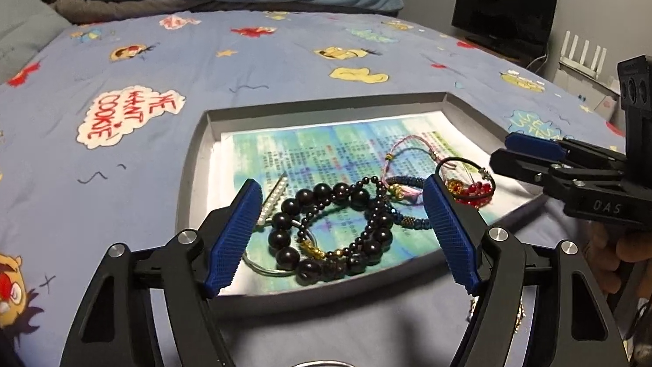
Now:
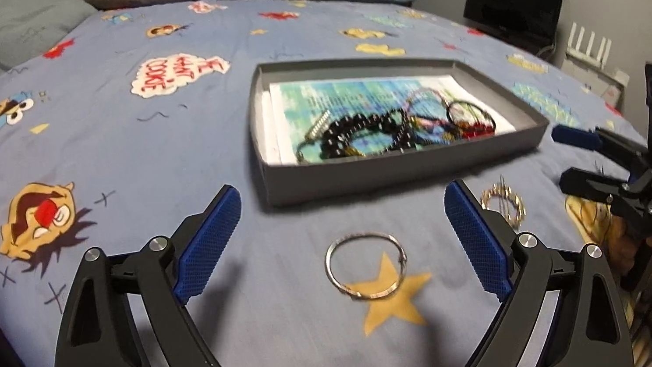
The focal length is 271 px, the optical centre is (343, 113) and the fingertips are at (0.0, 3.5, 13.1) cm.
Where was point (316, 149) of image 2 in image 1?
[264, 238]
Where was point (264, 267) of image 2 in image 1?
out of view
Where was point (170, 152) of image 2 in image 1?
[105, 230]
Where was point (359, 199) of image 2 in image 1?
[313, 316]
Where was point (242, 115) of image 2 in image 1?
[178, 186]
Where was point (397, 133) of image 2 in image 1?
[370, 211]
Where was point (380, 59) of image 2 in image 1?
[355, 97]
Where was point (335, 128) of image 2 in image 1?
[289, 210]
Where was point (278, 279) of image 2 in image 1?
out of view
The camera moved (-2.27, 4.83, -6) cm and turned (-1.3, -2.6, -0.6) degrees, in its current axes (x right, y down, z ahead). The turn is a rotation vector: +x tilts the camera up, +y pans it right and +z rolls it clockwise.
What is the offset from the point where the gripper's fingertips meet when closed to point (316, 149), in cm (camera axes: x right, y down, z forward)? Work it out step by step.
Match in image 1: (264, 238)
Lens distortion: too large to triangulate
Depth by eye: about 22.3 cm
Right of the camera = (x - centre x) * depth / focal length = (316 - 343) * 22.3 / 271 = -2.2 cm
Down from the camera = (y - centre y) * depth / focal length = (149 - 113) * 22.3 / 271 = 3.0 cm
Offset = (right, down, depth) - fingertips = (-2.2, 3.0, 22.3) - (0.0, 3.5, 13.1) = (-2.2, -0.5, 9.2) cm
Is that point where the fingertips would close? no
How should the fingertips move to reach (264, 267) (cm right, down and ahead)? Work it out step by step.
Match in image 1: out of view, so can't triangulate
Depth by eye: about 12.8 cm
Right of the camera: about -4.4 cm
Down from the camera: about 8.5 cm
Offset = (right, down, depth) - fingertips = (-4.4, 8.5, 12.8) - (0.0, 3.5, 13.1) = (-4.4, 5.0, -0.3) cm
Is that point where the fingertips would close? no
